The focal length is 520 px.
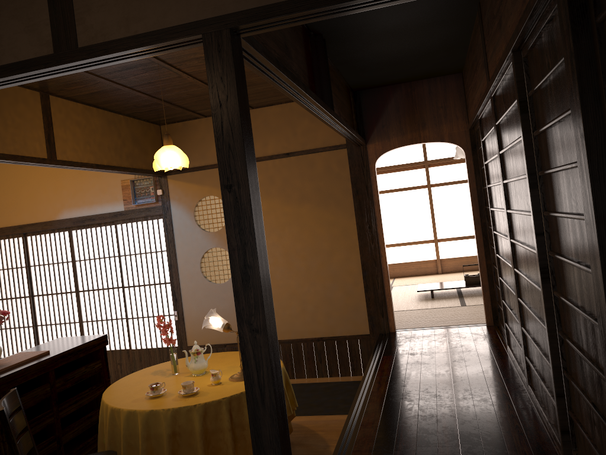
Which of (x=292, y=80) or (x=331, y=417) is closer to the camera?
(x=292, y=80)

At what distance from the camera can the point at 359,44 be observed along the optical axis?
158 inches

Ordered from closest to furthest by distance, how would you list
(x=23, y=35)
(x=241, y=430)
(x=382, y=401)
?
1. (x=23, y=35)
2. (x=241, y=430)
3. (x=382, y=401)

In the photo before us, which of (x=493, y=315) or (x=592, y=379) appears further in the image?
(x=493, y=315)

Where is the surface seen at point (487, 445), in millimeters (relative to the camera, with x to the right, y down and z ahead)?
(984, 1241, 2791)

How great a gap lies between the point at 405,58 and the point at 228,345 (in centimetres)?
363

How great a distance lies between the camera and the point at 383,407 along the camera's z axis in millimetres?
3512

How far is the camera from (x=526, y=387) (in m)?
3.53

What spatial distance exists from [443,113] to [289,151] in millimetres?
1680

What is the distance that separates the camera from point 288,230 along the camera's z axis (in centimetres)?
580

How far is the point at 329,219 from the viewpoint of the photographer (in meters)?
5.69

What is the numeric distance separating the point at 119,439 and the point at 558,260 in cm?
285

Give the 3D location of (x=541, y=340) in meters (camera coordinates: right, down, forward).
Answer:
(1.30, 0.70, 2.86)

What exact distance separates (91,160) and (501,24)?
3.66m

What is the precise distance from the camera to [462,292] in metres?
7.40

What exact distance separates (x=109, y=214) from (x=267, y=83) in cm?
274

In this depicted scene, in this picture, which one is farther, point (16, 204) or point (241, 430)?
point (16, 204)

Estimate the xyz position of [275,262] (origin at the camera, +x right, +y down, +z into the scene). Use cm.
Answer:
(-31, 56, 584)

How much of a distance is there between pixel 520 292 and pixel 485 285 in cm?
198

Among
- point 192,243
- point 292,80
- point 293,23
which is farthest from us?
point 192,243

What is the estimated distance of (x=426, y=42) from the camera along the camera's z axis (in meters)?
4.19

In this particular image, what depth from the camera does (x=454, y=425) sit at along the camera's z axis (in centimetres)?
310

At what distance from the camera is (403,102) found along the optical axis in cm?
548
